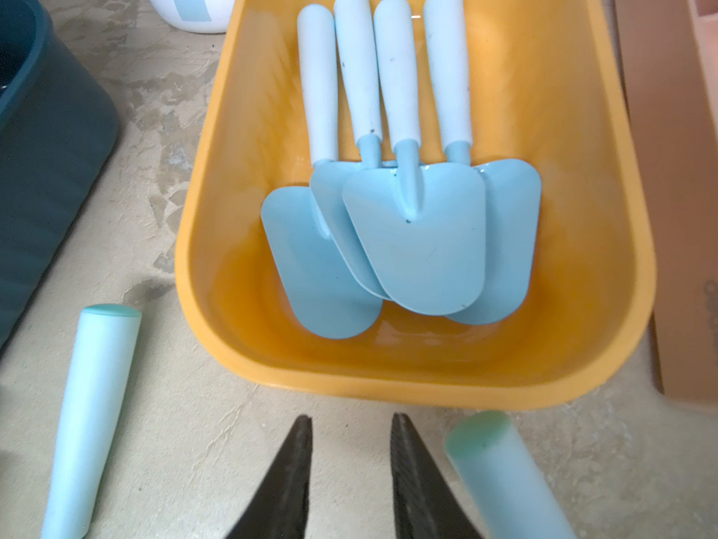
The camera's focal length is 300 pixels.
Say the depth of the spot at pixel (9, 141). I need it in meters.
Roughly 0.151 metres.
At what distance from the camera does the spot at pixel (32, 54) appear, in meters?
Roughly 0.156 metres.
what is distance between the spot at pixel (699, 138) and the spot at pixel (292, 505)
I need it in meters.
Roughly 0.207 metres.
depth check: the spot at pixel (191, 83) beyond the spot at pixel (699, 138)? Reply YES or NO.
YES.
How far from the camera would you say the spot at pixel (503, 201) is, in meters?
Roughly 0.156 metres.
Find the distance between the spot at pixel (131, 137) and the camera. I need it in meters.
Roughly 0.217 metres.
